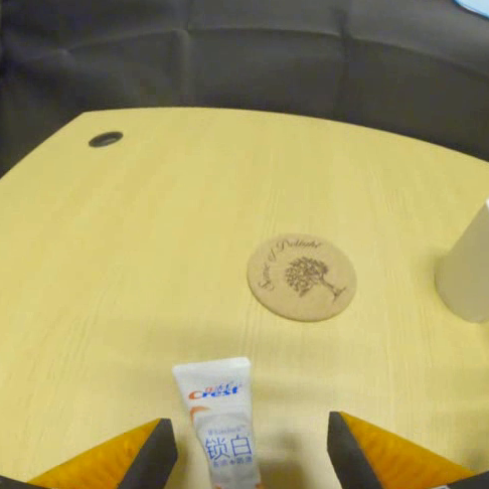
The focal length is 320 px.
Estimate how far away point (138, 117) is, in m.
0.532
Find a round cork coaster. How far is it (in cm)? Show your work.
Pixel: (299, 266)
Opposite edges: (248, 277), (355, 277)
Size in pixels = 355 - 248 = 107 px
Physical size ≈ 9.5 cm
Distance from the camera = focal length · physical size / size in pixels = 320 · 9.5 / 107 = 28.4 cm
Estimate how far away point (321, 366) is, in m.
0.228
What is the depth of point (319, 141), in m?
0.476
